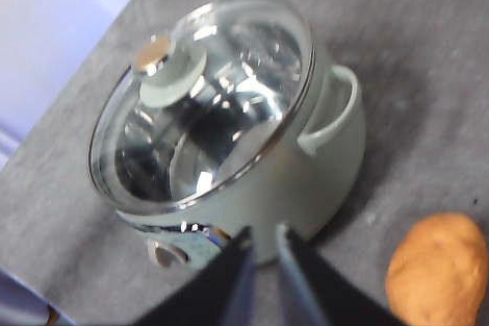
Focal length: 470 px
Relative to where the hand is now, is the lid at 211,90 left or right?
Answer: left
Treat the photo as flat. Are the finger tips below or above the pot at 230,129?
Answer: below
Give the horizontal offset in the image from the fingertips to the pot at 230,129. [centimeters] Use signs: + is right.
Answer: -4.0
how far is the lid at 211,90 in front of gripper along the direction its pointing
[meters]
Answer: 0.373
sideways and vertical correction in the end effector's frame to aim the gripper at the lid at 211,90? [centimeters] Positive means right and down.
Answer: [-5.8, 5.2]
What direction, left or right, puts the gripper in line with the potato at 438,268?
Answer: right
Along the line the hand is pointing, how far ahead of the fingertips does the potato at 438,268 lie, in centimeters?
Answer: 14.6
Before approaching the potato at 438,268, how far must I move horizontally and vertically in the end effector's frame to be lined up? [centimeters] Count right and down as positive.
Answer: [11.4, 11.6]
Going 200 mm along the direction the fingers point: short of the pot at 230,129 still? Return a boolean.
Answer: true
